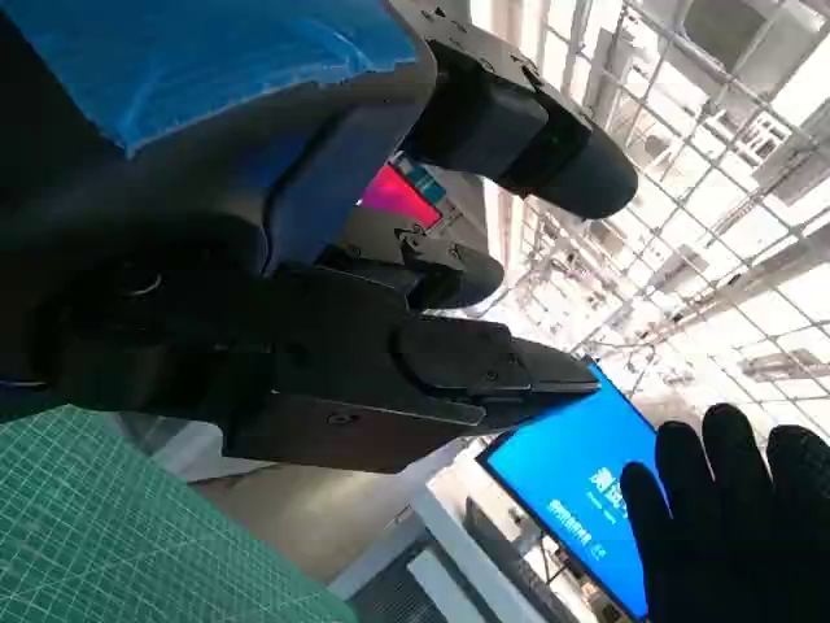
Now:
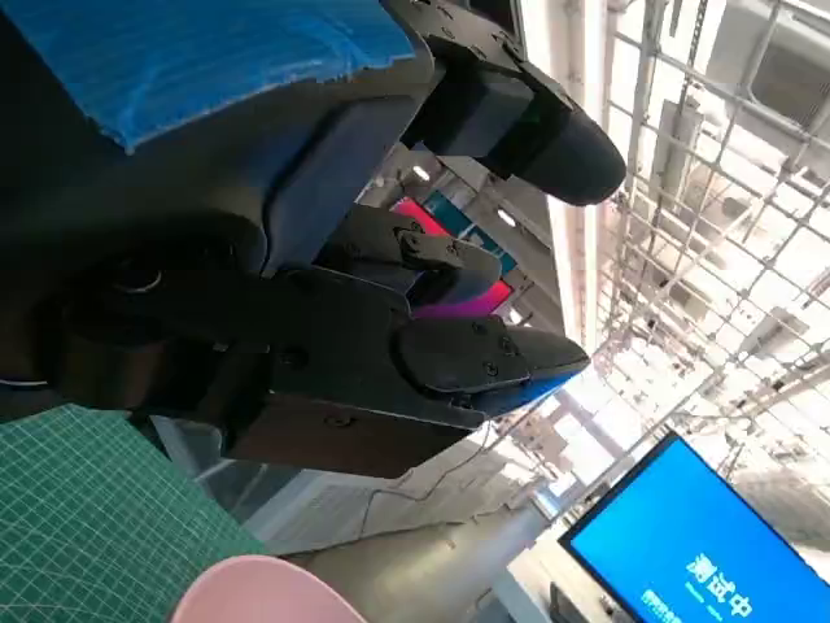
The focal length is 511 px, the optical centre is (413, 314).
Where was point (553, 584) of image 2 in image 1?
[468, 498]
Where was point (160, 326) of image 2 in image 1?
on the gripper
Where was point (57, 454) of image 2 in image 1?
out of view
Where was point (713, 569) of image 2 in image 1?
[612, 479]
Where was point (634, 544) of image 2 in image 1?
[545, 460]
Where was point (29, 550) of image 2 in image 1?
out of view
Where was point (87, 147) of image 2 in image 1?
on the gripper
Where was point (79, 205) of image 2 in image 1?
on the gripper
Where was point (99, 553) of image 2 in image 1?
out of view
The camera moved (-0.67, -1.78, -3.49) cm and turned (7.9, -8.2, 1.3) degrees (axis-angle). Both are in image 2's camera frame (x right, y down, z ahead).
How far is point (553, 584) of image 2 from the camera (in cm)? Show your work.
Same point in image 1: (468, 498)
Lens distortion: small
Corrected for the turn = (468, 498) rotated by (-7.9, 8.2, -1.3) degrees = (555, 587)
Disparity in y = 587 - 584 = 3 px, too small to triangulate
Depth by eye ≈ 105.6 cm
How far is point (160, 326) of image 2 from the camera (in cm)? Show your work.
Same point in image 1: it moves with the camera, so can't triangulate
Depth by eye ≈ 5.9 cm
